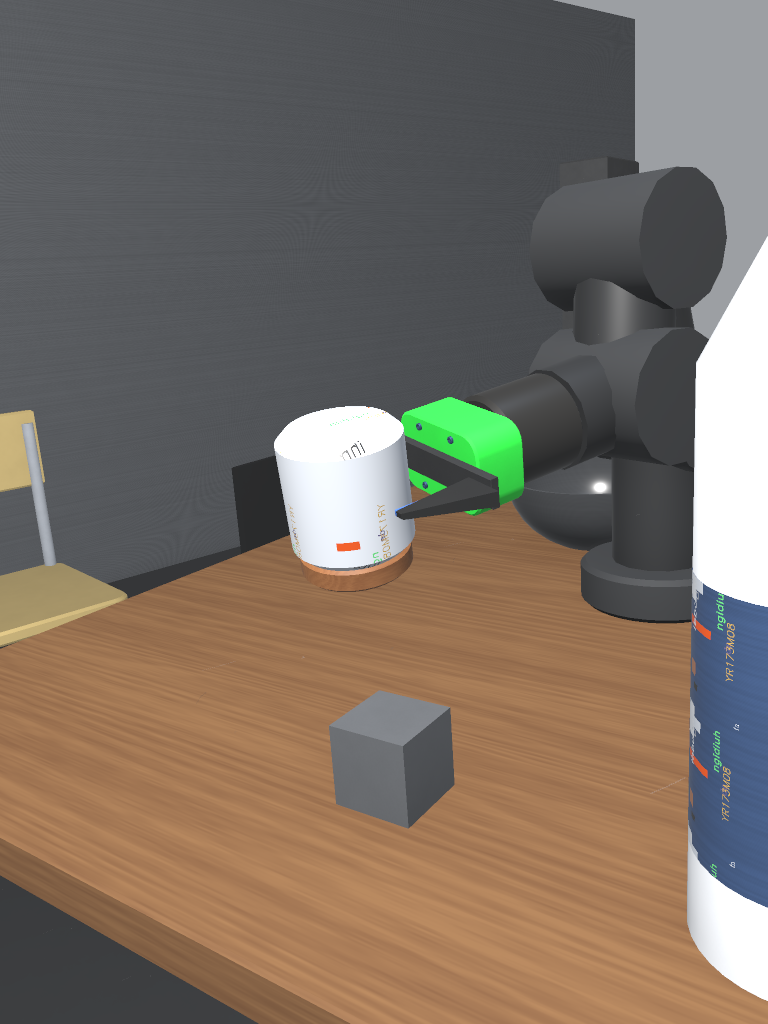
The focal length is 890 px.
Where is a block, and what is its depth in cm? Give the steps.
Pixel: (392, 757)
Edge pixels: (388, 692), (395, 823)
Span in pixels = sqrt((395 - 388)^2 + (823 - 692)^2) = 131 px
Physical span: about 7.1 cm
Distance from the camera = focal length * physical span / span in pixels = 890 * 7.1 / 131 = 48.2 cm
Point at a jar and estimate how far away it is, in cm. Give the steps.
Pixel: (347, 496)
Edge pixels: (334, 408), (360, 590)
Span in pixels = sqrt((360 - 334)^2 + (590 - 408)^2) = 184 px
Physical span: about 11.2 cm
Distance from the camera = focal length * physical span / span in pixels = 890 * 11.2 / 184 = 54.2 cm
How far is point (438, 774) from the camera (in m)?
0.475
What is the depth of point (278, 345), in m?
3.974
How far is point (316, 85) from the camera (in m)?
3.913
